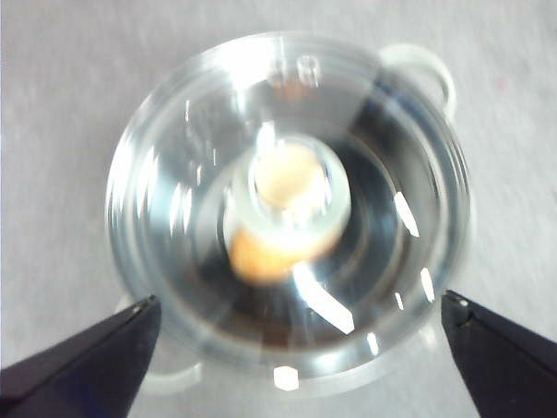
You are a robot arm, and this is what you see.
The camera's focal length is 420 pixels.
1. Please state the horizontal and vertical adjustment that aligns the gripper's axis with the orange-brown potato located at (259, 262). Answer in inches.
Move the gripper 1.2in left and 2.5in down.
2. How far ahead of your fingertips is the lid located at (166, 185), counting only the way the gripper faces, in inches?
7.4in along the approach axis.
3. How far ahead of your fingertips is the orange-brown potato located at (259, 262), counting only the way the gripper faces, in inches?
6.3in along the approach axis.
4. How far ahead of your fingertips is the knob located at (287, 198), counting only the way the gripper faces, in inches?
4.1in along the approach axis.
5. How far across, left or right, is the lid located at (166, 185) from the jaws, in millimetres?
102mm left, roughly.
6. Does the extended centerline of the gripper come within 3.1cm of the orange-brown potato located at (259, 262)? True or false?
false
